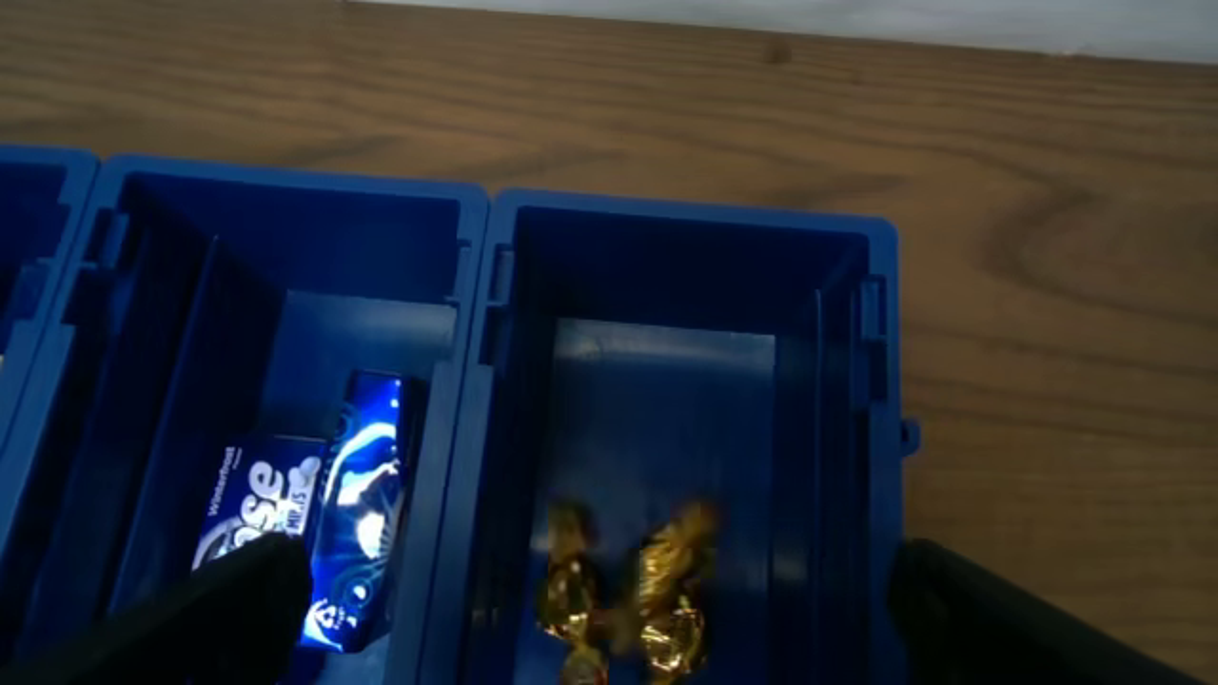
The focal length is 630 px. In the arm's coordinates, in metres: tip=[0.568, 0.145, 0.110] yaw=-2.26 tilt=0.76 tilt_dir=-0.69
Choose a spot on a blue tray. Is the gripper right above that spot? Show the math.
Blue tray: at (682, 377)
Going straight down, the gripper lands at: (607, 527)
Offset right in the picture ≈ 0.026 m
Offset up in the picture ≈ 0.052 m
Picture right, in the arm's axes = (cos(yaw), sin(yaw)) = (cos(-2.26), sin(-2.26)) = (-0.636, -0.772)
Picture up, in the arm's axes = (-sin(yaw), cos(yaw)) = (0.772, -0.636)
Move = offset right × picture right + offset up × picture up = 0.026 × (-0.636, -0.772) + 0.052 × (0.772, -0.636) = (0.024, -0.053) m
Goal = tip + move = (0.568, 0.145) + (0.024, -0.053) = (0.592, 0.092) m
Distance to move = √(0.024² + (-0.053)²) = 0.058 m
Lined up (within 0.02 m)? 0.058 ≥ 0.02, so no
